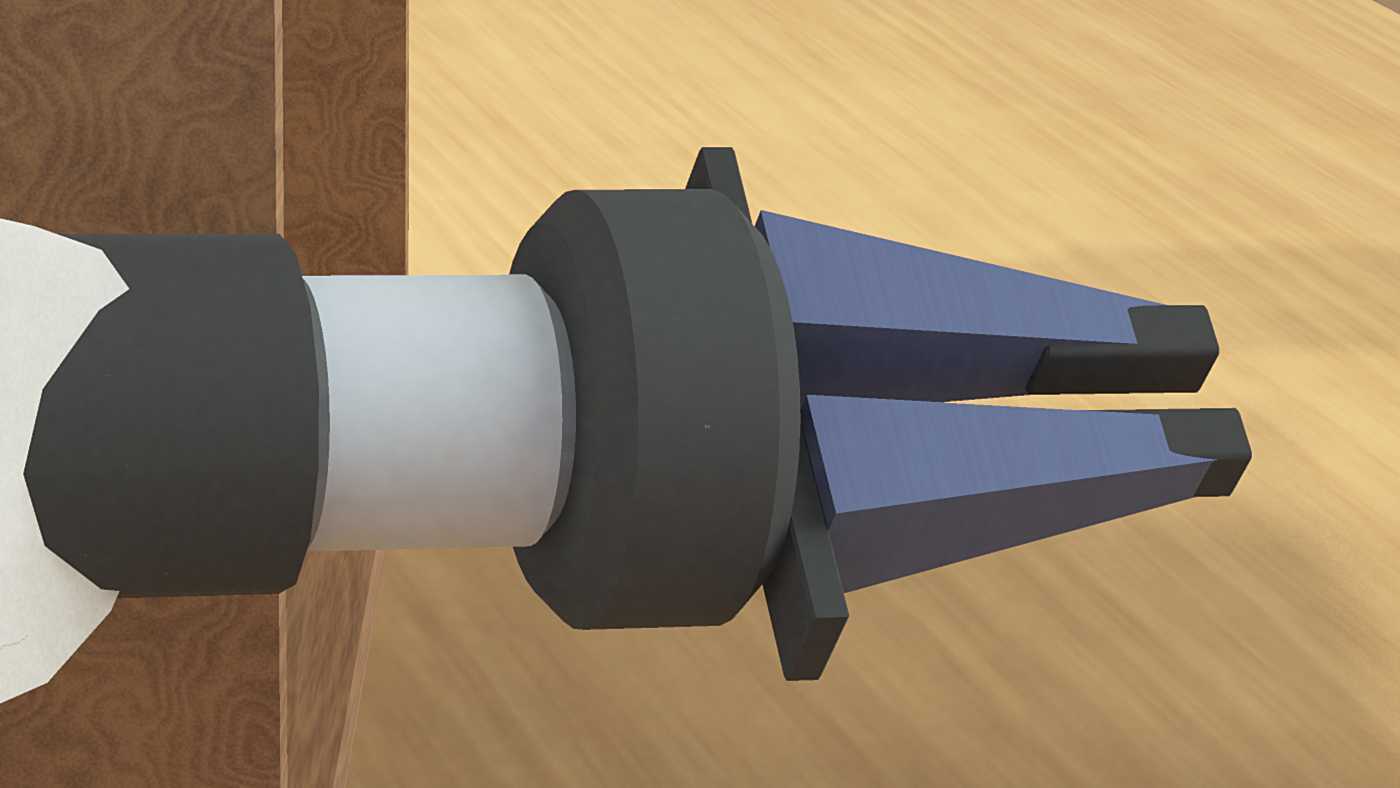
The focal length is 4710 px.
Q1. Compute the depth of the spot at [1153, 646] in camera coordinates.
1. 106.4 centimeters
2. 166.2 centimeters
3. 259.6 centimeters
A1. 1. 106.4 centimeters

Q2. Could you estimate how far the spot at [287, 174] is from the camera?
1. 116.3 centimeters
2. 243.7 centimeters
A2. 1. 116.3 centimeters

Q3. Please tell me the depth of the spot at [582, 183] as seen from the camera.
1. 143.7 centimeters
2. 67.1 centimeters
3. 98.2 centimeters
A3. 1. 143.7 centimeters

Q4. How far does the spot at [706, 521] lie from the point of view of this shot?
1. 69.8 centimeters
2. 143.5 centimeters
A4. 1. 69.8 centimeters

